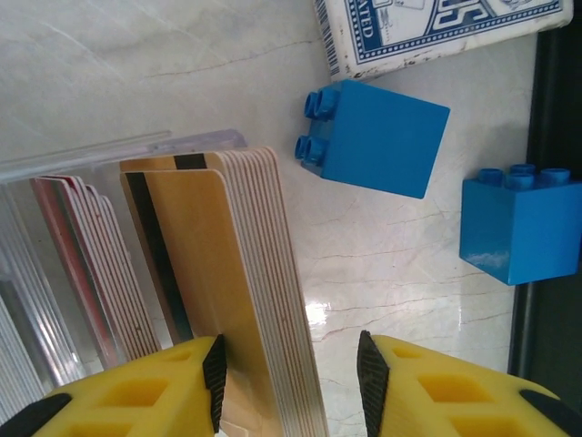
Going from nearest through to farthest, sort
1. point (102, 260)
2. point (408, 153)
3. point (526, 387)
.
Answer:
point (526, 387) → point (102, 260) → point (408, 153)

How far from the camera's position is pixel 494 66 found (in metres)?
0.150

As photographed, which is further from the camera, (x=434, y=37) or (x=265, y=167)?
(x=434, y=37)

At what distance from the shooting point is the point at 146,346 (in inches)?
3.54

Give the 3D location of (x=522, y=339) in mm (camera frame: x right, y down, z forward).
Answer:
(123, 62, 185)

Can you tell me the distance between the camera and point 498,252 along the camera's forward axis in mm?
144

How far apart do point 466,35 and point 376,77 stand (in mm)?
33

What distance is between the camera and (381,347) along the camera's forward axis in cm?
8.0

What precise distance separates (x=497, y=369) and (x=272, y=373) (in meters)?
0.175

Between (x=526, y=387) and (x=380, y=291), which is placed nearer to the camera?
(x=526, y=387)

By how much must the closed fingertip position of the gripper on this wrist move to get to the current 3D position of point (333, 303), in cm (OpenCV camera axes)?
(2.0, 0.4, 7.3)

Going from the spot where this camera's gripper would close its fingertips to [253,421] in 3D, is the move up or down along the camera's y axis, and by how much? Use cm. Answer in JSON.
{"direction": "down", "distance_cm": 1.8}

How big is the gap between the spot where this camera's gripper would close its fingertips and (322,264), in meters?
0.070

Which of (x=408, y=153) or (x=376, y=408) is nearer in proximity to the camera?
(x=376, y=408)

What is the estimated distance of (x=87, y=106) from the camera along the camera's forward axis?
0.416ft

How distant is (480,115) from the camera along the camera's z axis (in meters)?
0.154

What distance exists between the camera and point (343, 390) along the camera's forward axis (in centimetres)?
18.0

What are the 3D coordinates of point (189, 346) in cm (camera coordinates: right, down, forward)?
(-2.2, 2.9, 8.2)

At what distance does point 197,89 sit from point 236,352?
0.095 metres

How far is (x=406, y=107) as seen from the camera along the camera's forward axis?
0.377 feet

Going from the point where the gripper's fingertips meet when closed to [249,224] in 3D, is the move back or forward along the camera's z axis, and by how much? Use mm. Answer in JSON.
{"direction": "back", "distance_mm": 23}

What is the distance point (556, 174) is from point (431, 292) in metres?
0.073

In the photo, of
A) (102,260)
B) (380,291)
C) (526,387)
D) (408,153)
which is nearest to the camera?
(526,387)

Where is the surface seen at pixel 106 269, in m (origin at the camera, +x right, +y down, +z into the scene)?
(-0.042, 0.012, 0.084)

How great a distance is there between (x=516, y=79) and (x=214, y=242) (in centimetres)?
15.2

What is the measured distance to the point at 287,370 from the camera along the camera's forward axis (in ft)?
0.258

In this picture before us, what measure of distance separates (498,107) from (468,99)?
0.016m
